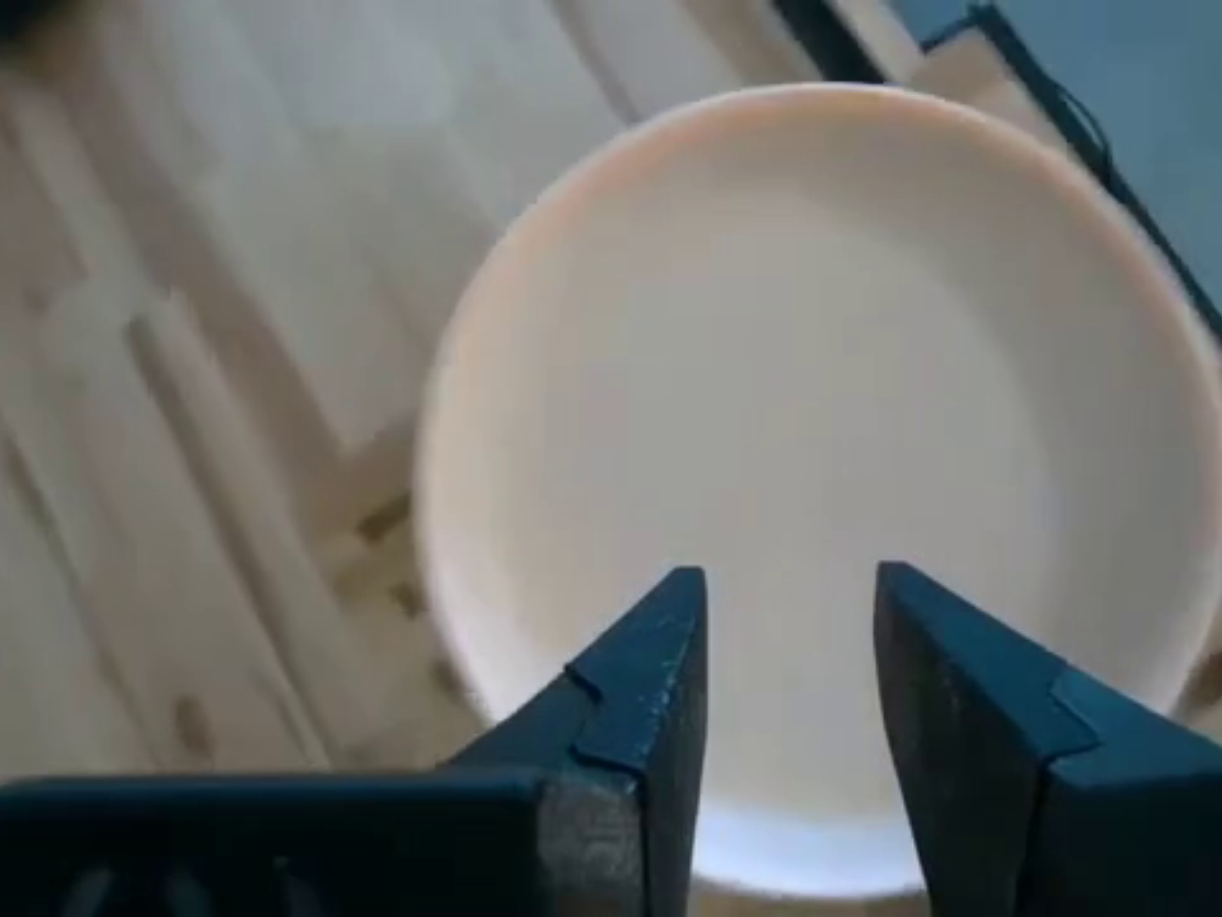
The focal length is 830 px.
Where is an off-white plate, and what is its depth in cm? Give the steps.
Location: (828, 355)
Opposite edges: (485, 713), (1144, 242)
Size in the image = sqrt((1144 - 485)^2 + (713 - 242)^2) = 810 px
Physical size: about 18.6 cm
Distance = focal length * physical size / size in the image = 830 * 18.6 / 810 = 19.1 cm
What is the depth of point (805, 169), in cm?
19.9
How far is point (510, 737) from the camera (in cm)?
6.3
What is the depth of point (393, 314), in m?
0.448
